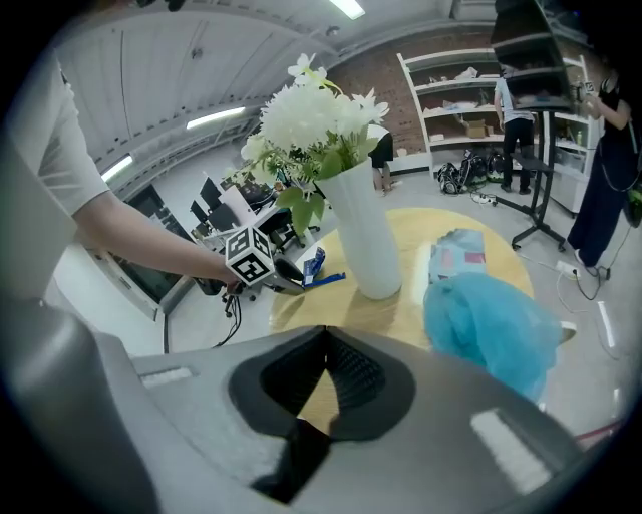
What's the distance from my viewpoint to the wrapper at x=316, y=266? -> 41.4 centimeters
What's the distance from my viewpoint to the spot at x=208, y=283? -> 133.3 centimeters
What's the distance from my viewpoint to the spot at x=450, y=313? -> 14.6 centimeters
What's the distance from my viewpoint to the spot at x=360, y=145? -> 15.3 centimeters
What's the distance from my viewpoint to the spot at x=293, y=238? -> 243.8 centimeters
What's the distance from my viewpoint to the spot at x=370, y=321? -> 25.8 centimeters
